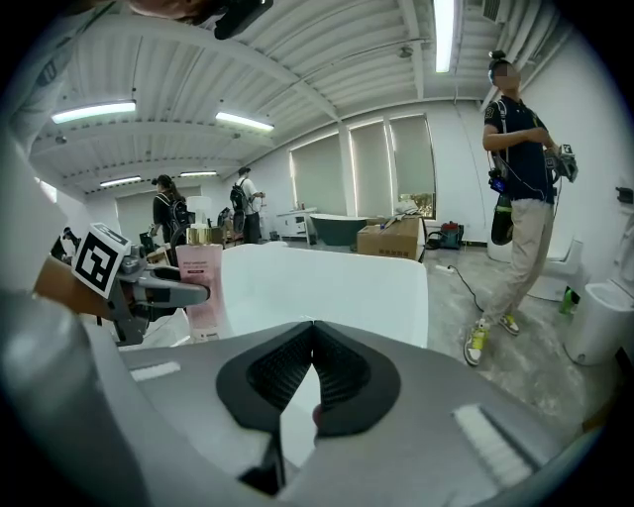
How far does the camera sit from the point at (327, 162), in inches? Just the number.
122.5
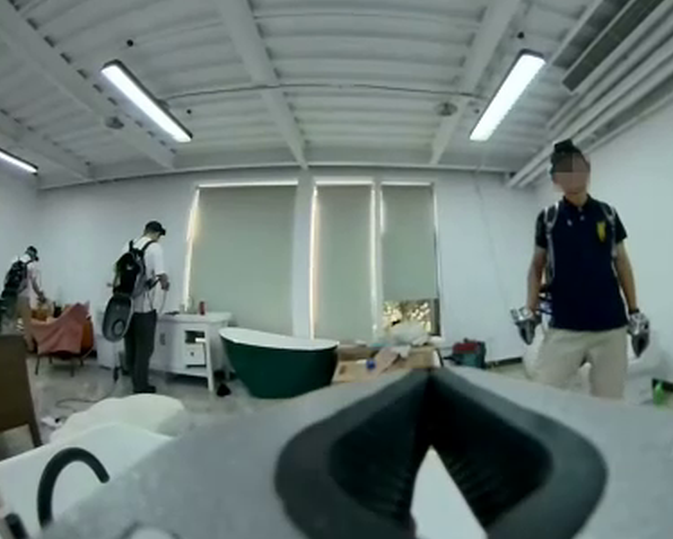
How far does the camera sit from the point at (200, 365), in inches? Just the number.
115.3
